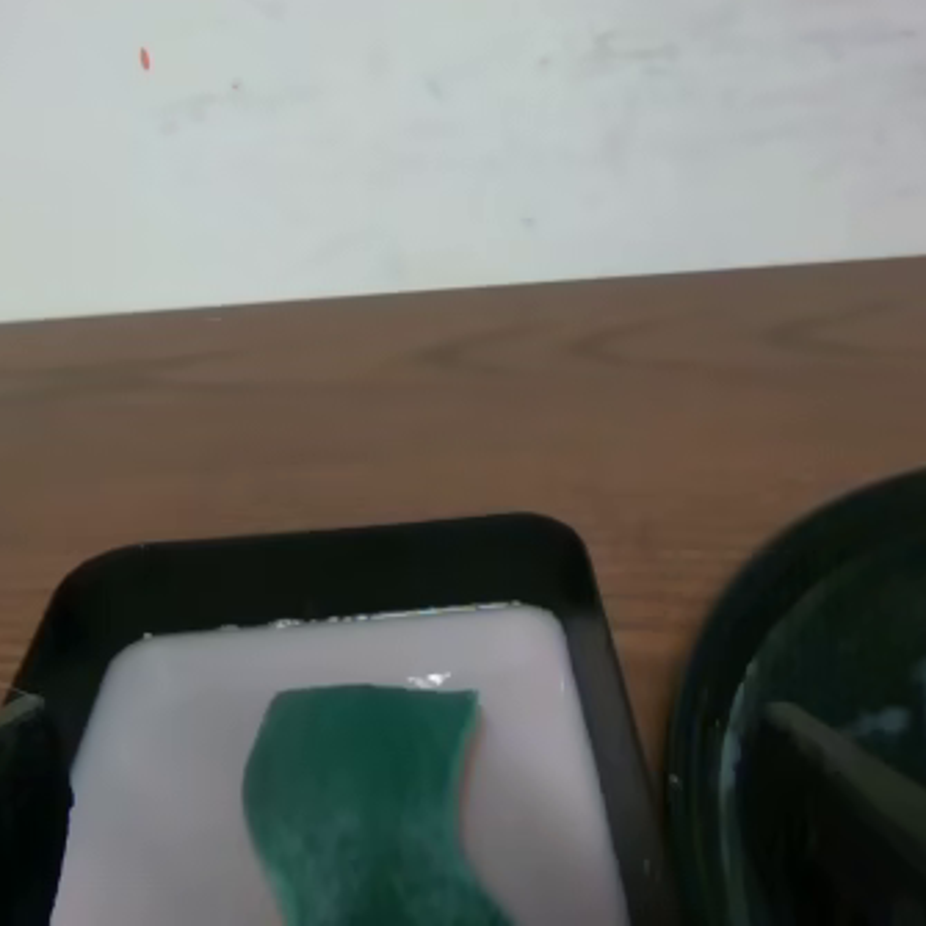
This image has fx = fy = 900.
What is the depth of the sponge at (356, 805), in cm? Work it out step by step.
Real span ≈ 6.0 cm
Edges: (244, 805), (457, 805)
Apparent span = 457 - 244 = 213 px
Depth = focal length × real span / apparent span = 900 × 6.0 / 213 = 25.4 cm
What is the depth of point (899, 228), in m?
0.578
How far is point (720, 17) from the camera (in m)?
0.517
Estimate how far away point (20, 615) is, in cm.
37.0
